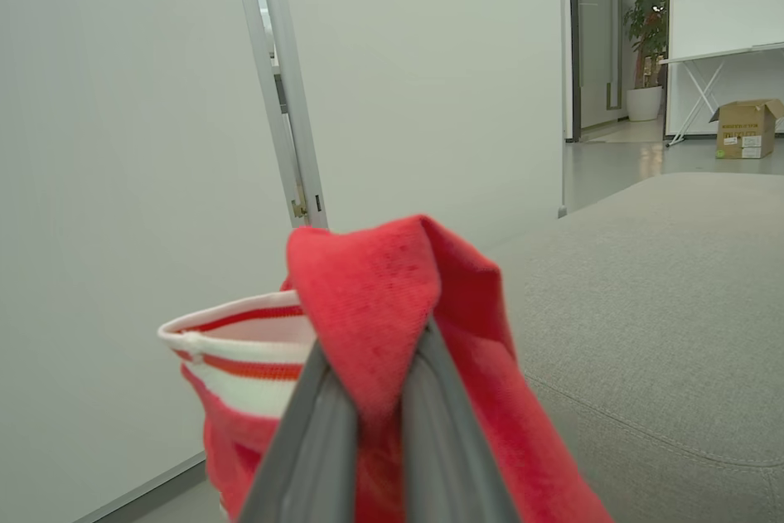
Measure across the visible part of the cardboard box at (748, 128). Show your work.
True size ≈ 36.5 cm
Opposite edges: (718, 127), (775, 129)
Size in the image = √((775 - 718)² + (129 - 127)²) = 57 px
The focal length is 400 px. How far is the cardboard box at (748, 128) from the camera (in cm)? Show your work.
Distance from the camera = focal length × true size / size in the image = 400 × 36.5 / 57 = 256.1 cm
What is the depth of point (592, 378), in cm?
44.5
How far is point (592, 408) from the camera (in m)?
0.426
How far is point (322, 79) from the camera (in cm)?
80.6
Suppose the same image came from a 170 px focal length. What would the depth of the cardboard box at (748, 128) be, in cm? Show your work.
Distance from the camera = focal length × true size / size in the image = 170 × 36.5 / 57 = 108.9 cm
